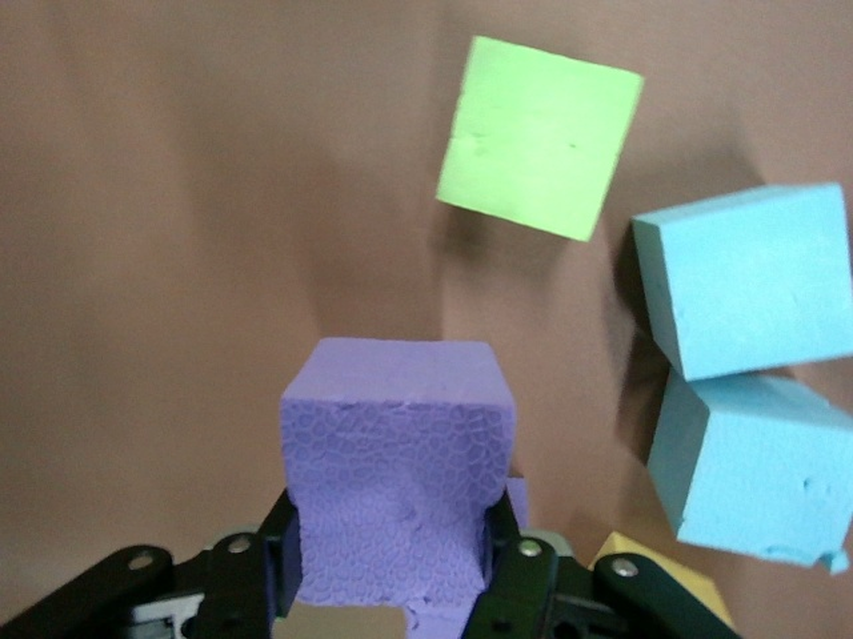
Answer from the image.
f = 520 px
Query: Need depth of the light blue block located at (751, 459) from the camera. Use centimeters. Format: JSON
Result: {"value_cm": 19.8}
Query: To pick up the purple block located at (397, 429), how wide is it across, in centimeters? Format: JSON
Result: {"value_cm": 5.5}
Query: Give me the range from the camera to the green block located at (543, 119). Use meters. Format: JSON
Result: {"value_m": 0.185}
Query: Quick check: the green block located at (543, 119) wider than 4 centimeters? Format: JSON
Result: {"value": true}
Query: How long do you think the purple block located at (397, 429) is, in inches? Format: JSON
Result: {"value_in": 3.1}
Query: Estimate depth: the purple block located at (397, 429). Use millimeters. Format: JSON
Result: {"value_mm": 126}
